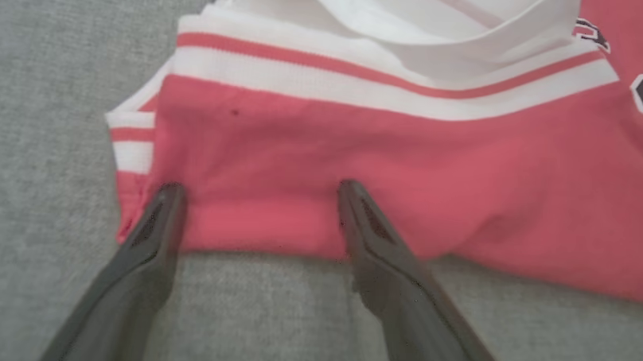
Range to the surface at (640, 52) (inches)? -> Seen from the camera, the surface at (640, 52) lies at a depth of 8.7 in.
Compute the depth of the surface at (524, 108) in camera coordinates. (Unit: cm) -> The surface at (524, 108) has a depth from the camera of 14.0 cm.
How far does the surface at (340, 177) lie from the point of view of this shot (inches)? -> The surface at (340, 177) lies at roughly 4.4 in from the camera.
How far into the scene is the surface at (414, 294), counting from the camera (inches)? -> The surface at (414, 294) has a depth from the camera of 3.1 in.
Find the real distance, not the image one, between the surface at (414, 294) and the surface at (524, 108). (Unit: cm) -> The Euclidean distance from the surface at (414, 294) to the surface at (524, 108) measures 9.2 cm.
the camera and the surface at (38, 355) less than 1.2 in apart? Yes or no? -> No
